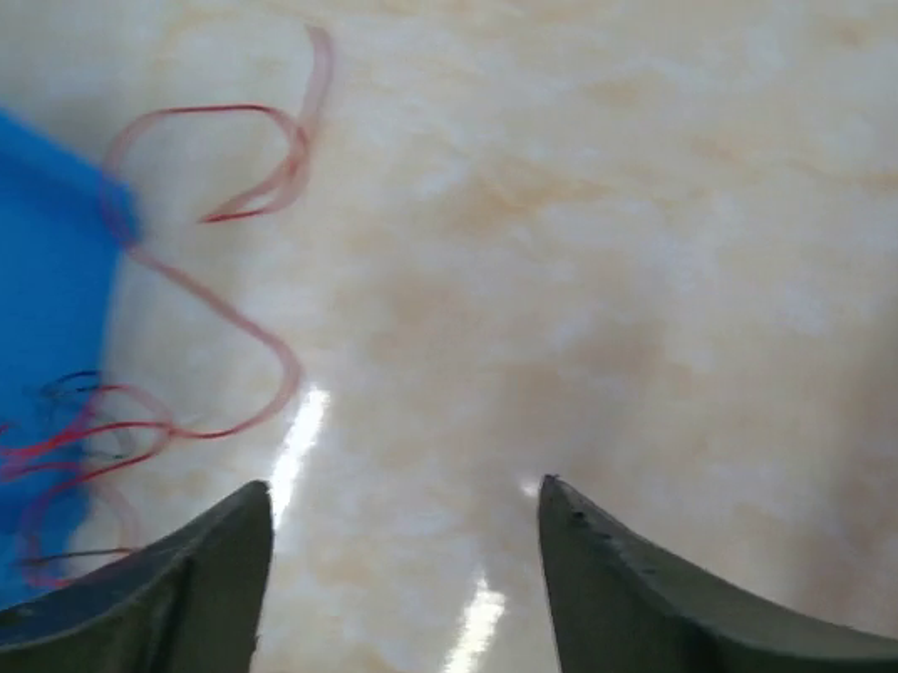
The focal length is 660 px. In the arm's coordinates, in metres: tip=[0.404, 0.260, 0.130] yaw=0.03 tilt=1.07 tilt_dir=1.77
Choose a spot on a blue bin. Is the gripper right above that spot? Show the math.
Blue bin: at (0, 243)
Going straight down, the gripper lands at: (497, 507)
Error right in the image ≈ -0.190 m
Error up in the image ≈ 0.106 m
Image right, in the arm's axes = (cos(yaw), sin(yaw)) = (cos(0.03), sin(0.03)) = (1.000, 0.030)
Image up, in the arm's axes = (-sin(yaw), cos(yaw)) = (-0.030, 1.000)
Move = error right * image right + error up * image up = -0.190 * (1.000, 0.030) + 0.106 * (-0.030, 1.000) = (-0.193, 0.100) m
New position = tip + move = (0.404, 0.260) + (-0.193, 0.100) = (0.211, 0.360) m
Distance to move = sqrt((-0.193)^2 + 0.100^2) = 0.217 m
Lined up (within 0.02 m)? 0.217 >= 0.02, so no
